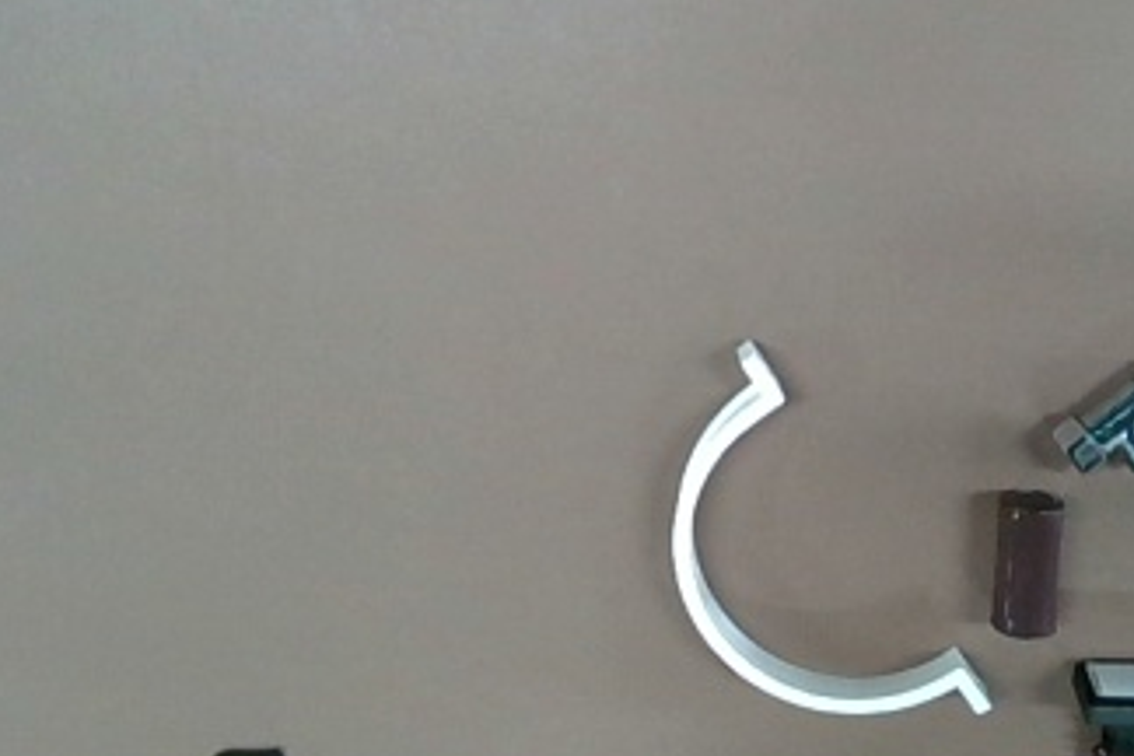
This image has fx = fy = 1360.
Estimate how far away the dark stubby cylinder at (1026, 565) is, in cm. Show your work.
Actual span ≈ 6.4 cm
Edges: (1022, 634), (1031, 491)
Span in pixels = √((1031 − 1022)² + (634 − 491)²) = 143 px
Distance = focal length × actual span / span in pixels = 1360 × 6.4 / 143 = 60.9 cm
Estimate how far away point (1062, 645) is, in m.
0.634
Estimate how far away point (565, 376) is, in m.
0.608
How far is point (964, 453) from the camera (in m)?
0.615
